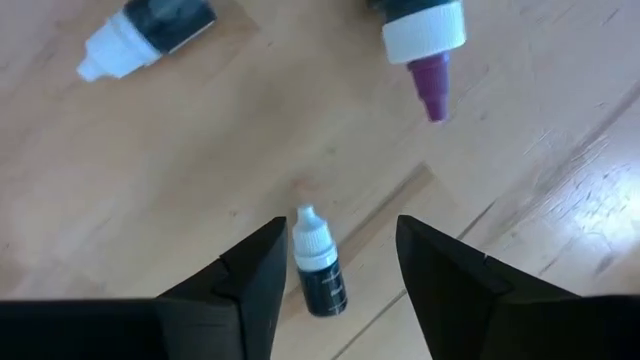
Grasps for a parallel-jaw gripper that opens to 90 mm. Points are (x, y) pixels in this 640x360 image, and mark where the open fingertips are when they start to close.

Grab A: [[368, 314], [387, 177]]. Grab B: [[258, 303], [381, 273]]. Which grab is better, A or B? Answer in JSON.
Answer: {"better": "B", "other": "misses"}

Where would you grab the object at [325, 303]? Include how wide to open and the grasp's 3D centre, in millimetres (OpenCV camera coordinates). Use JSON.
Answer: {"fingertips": [[269, 266], [358, 242]], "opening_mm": 41, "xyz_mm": [-2, 34, 145]}

